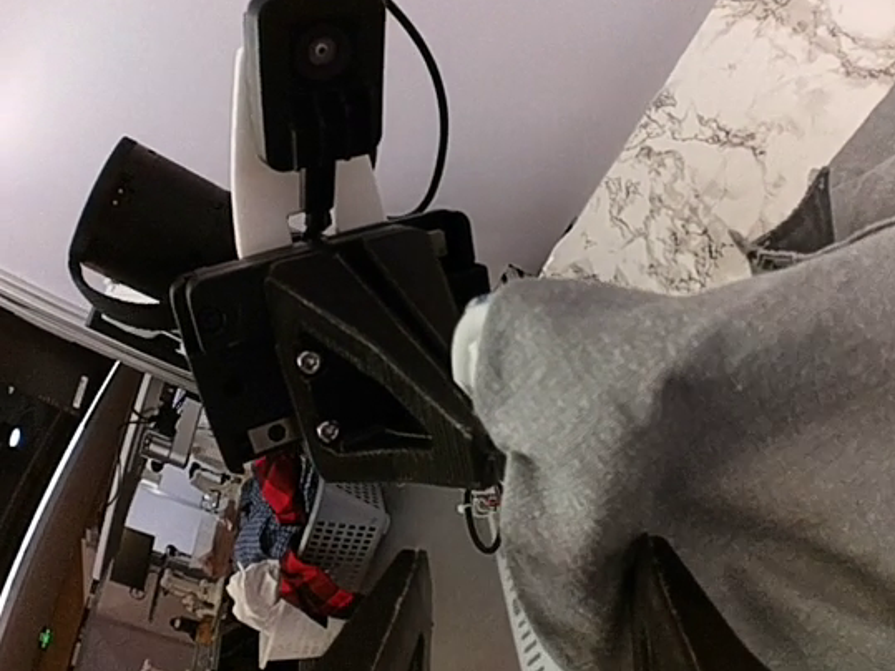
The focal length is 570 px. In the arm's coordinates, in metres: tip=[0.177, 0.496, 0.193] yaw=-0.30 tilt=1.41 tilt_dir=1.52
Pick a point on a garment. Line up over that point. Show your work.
Garment: pixel (832, 427)
Going straight down, the gripper lands at: (524, 572)
Gap right in the image ≈ 0.048 m
Gap up in the image ≈ 0.014 m
Image right, in the arm's axes = (cos(yaw), sin(yaw)) = (cos(-0.30), sin(-0.30)) = (0.955, -0.296)
Image up, in the arm's axes = (-sin(yaw), cos(yaw)) = (0.296, 0.955)
Move = gap right × image right + gap up × image up = 0.048 × (0.955, -0.296) + 0.014 × (0.296, 0.955) = (0.050, -0.001) m
Target = tip + move = (0.177, 0.496) + (0.050, -0.001) = (0.227, 0.495) m
Distance to move = √(0.050² + (-0.001)²) = 0.050 m
Lined up already (within 0.02 m)? 0.050 ≥ 0.02, so no
